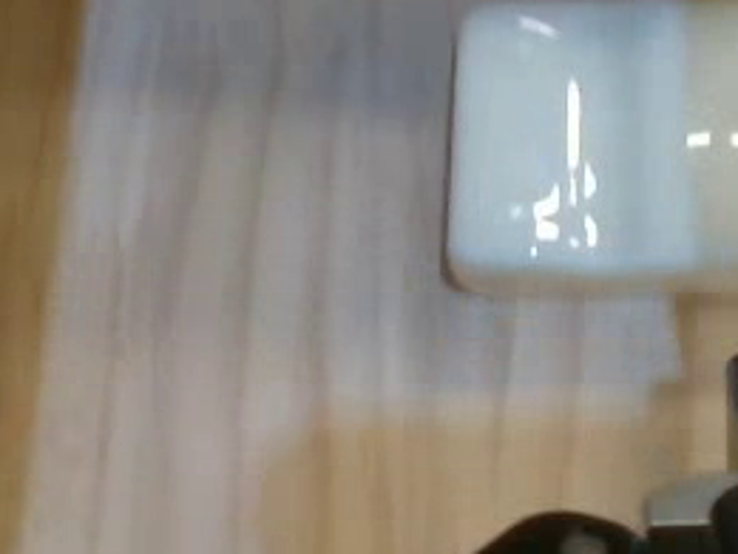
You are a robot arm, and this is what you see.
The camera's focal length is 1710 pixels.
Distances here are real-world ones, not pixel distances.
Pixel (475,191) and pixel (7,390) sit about 0.09 m from each other.
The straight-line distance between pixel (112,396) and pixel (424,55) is 0.07 m.
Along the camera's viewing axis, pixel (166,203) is 0.28 m out.
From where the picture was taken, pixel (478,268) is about 0.25 m away.
